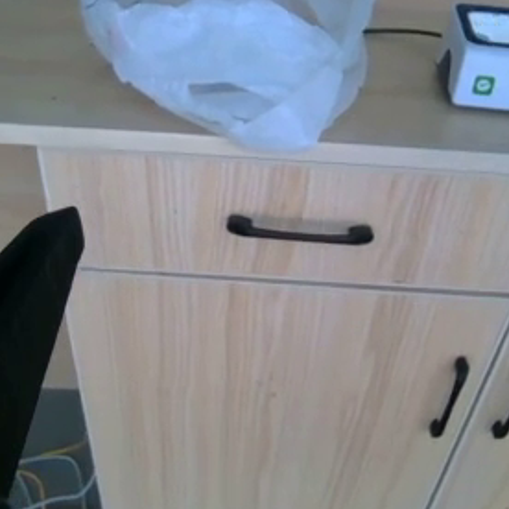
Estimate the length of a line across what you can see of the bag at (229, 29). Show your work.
Actual size ≈ 22.1 cm
Endpoints: (87, 29), (362, 29)
Size in pixels = 362 - 87 = 275 px
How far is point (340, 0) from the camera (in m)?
0.591
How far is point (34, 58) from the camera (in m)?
0.596
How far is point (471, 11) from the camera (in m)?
0.592
